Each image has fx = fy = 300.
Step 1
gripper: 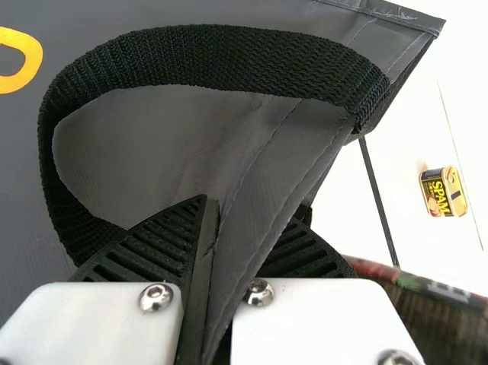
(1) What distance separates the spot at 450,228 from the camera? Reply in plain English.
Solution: It's about 61.3 cm away.
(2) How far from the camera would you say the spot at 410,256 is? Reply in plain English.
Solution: Around 54.2 cm.
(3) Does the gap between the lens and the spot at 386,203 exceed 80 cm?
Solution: no
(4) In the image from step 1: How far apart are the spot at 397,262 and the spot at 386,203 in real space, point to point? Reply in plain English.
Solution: 10.6 cm
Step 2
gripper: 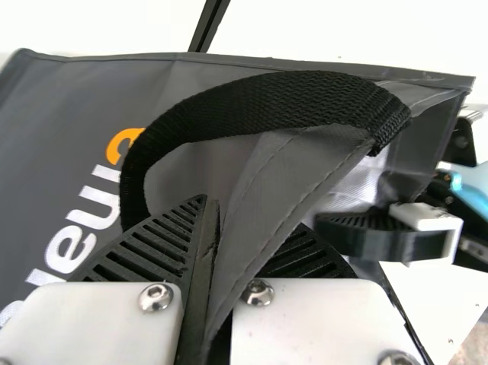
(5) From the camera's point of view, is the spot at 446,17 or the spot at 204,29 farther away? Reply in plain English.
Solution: The spot at 446,17, by depth.
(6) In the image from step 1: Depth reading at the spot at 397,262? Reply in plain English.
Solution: The spot at 397,262 sits about 52.2 cm away.
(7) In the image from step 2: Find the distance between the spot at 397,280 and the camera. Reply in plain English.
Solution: About 57.5 cm.
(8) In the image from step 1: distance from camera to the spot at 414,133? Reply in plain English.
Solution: 59.2 cm.
